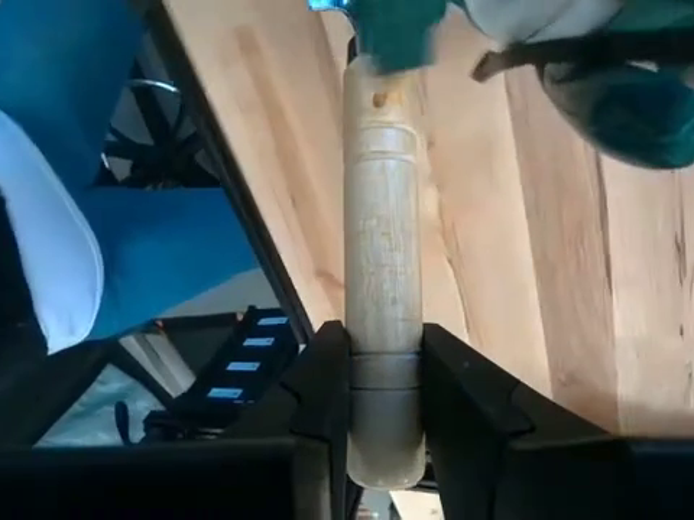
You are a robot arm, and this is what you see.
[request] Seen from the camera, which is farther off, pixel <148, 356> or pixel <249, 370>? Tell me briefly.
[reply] Pixel <148, 356>, I'd say.
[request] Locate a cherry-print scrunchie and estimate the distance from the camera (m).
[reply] This photo doesn't show any cherry-print scrunchie.
